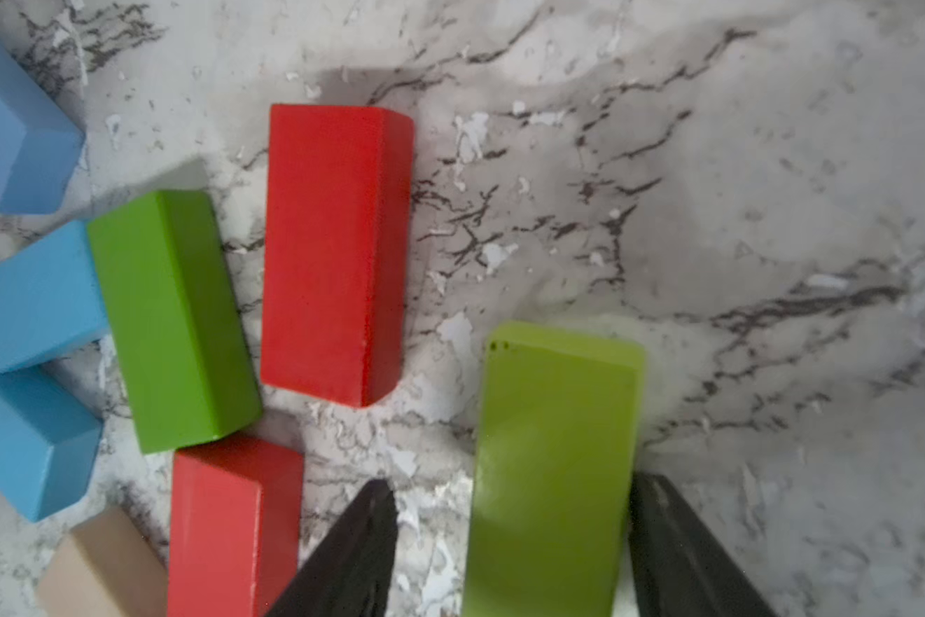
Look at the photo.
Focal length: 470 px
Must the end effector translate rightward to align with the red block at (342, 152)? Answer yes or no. no
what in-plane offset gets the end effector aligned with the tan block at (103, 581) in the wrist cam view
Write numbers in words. left one hundred fourteen millimetres, down fifty-three millimetres
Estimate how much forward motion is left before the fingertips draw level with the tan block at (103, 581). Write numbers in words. sixteen millimetres
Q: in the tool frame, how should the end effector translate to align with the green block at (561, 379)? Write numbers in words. right ten millimetres, up thirty-one millimetres
